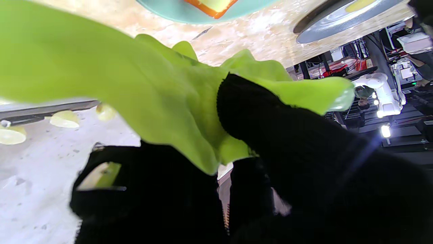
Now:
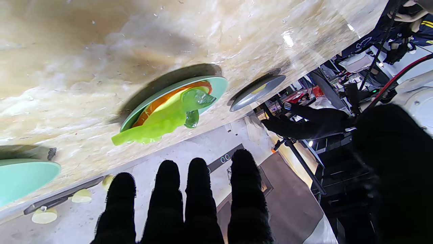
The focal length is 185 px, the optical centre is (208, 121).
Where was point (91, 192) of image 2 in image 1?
[79, 117]
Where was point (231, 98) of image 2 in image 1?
[310, 12]
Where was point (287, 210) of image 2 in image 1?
hidden
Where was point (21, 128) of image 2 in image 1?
out of view
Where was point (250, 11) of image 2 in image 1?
out of view
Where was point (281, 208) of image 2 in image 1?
hidden
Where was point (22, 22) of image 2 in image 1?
out of view
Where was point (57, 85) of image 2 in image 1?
out of view
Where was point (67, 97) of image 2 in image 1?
out of view
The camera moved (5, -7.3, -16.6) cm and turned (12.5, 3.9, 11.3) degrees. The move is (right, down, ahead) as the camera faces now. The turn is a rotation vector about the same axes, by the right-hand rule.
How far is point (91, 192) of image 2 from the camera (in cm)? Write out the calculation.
Match in image 1: (79, 117)
Lens distortion: small
Without the rotation = (79, 117) rotated by (-12.5, -3.9, -11.3) degrees = (60, 188)
Shift in x = 60 − 91 = -31 px
Pixels from centre = 60 − 208 = -148 px
Depth = (focal length × move right − pixels from centre × move ahead) ÷ shift = (185 × 5 − (-148) × (-16.6)) ÷ (-31) = (925 − 2456.8) ÷ (-31) = -1531.8 ÷ (-31) = 49.4 cm
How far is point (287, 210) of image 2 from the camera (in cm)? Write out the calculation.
Match in image 1: hidden, so can't triangulate
Estimated depth ≈ 98.3 cm
